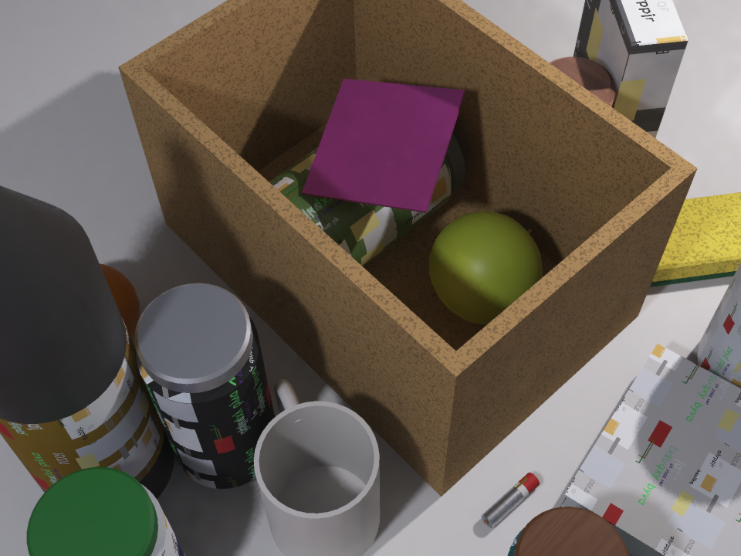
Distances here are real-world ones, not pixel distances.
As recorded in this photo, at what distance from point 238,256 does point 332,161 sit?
9.0 centimetres

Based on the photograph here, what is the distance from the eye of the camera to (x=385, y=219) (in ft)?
2.366

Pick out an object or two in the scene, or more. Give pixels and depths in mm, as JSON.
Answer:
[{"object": "jar", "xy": [205, 381], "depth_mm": 559}, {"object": "battery", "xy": [510, 500], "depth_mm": 668}]

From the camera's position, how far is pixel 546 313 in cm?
58.0

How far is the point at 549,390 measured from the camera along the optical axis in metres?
0.706

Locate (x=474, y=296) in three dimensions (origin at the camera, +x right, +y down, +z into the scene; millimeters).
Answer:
(69, 13, 694)

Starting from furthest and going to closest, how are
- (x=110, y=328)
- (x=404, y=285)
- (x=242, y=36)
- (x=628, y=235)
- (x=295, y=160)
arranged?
(x=295, y=160)
(x=404, y=285)
(x=242, y=36)
(x=628, y=235)
(x=110, y=328)

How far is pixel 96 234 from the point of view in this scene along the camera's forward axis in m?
0.797

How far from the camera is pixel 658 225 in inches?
24.84

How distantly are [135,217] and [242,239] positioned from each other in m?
0.165

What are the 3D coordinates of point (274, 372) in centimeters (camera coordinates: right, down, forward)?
(-6.7, 6.6, 73.1)

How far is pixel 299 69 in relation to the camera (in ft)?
2.551

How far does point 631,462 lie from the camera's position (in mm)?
659

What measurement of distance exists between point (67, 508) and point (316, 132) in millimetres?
400

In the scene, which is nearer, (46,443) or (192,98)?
(46,443)

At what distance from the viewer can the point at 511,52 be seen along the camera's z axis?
0.662 metres

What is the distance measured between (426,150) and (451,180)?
8.3cm

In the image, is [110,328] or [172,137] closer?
[110,328]
